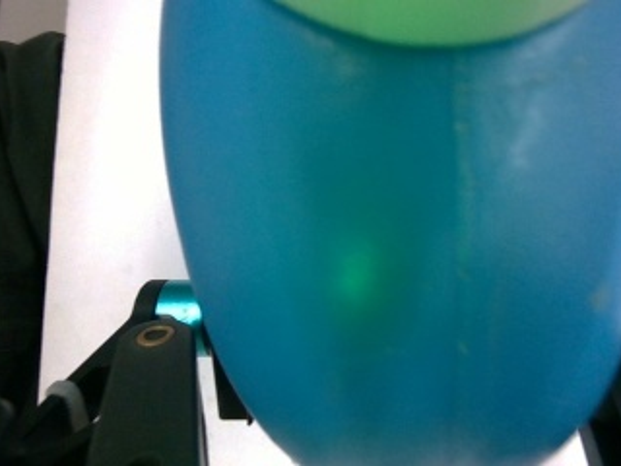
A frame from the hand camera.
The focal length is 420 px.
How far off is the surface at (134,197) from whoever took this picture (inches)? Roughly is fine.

About 9 inches from the camera.

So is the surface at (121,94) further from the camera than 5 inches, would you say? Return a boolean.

true

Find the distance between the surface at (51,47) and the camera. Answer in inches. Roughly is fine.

It's roughly 11 inches from the lens.

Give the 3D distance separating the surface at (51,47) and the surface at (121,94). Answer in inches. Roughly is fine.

roughly 4 inches

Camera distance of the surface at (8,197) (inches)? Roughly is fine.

It's 10 inches away.

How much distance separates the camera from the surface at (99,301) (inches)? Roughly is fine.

Roughly 8 inches.

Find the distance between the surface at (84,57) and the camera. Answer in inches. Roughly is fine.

I'd estimate 10 inches.

